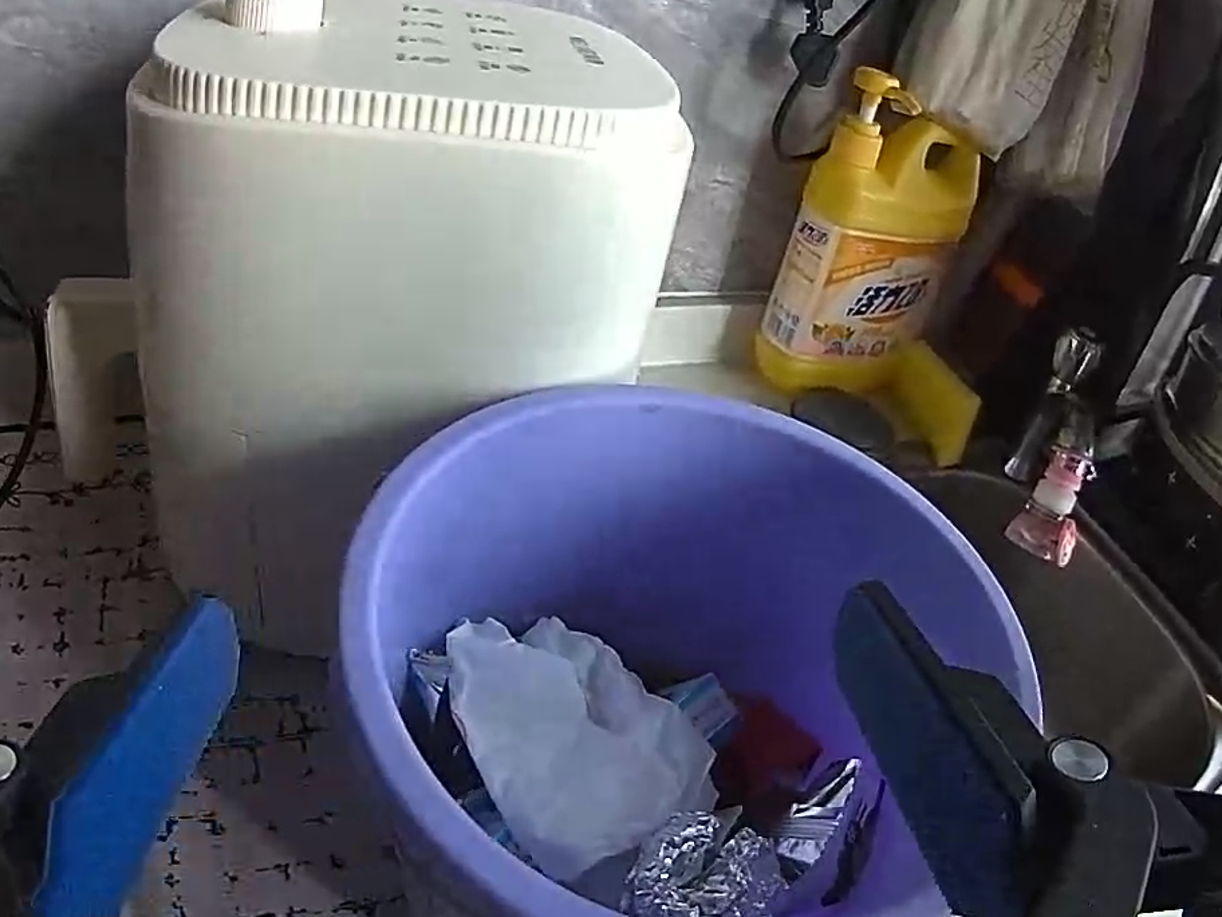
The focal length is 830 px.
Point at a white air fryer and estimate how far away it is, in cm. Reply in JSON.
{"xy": [401, 211], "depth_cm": 23.1}
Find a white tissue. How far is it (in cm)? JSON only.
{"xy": [587, 762], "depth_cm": 23.2}
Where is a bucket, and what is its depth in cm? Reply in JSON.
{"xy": [700, 531], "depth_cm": 29.2}
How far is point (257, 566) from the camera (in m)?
0.304
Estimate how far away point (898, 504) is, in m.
0.252
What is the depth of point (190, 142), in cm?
21.8
